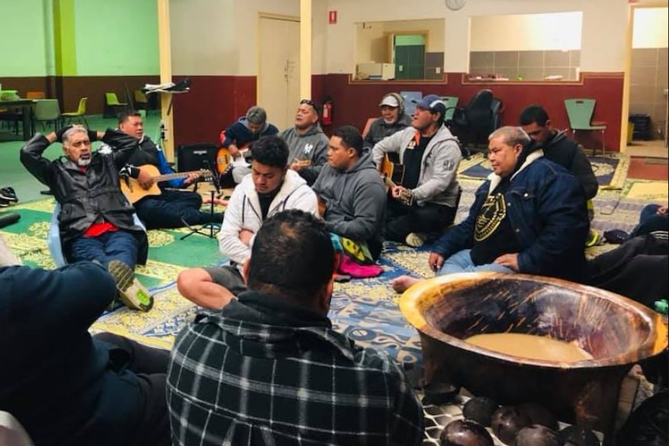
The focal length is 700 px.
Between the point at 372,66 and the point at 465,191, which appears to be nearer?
the point at 465,191

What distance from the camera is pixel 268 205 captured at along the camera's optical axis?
3820 millimetres

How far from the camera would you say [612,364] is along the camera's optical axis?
220 cm

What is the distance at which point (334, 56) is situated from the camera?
1209 cm

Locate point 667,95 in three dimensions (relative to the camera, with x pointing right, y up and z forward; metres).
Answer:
(0.40, 0.15, 0.83)

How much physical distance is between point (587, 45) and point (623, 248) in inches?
302

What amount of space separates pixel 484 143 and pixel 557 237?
8.24m

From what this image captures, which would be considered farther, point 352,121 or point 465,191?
point 352,121

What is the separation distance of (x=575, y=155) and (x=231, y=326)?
12.6 ft

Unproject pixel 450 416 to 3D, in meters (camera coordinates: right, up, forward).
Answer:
(0.43, -0.72, 2.63)

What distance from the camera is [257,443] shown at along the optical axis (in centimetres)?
144

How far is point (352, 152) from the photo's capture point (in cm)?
467

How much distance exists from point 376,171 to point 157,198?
6.61 feet

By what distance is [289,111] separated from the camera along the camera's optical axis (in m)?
11.5

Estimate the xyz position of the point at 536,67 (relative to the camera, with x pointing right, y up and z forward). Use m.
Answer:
(3.51, 2.70, 12.19)

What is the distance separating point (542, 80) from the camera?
11.1 metres

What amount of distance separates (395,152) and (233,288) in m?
2.65

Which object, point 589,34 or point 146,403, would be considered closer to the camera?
point 146,403

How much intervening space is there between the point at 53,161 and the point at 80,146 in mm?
209

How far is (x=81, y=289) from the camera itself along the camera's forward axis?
1751mm

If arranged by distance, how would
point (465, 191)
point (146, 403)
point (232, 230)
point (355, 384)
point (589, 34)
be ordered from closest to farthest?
point (355, 384) → point (146, 403) → point (232, 230) → point (465, 191) → point (589, 34)

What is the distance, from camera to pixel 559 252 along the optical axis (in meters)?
3.31

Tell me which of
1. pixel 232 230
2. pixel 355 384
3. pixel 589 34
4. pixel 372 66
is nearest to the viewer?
pixel 355 384
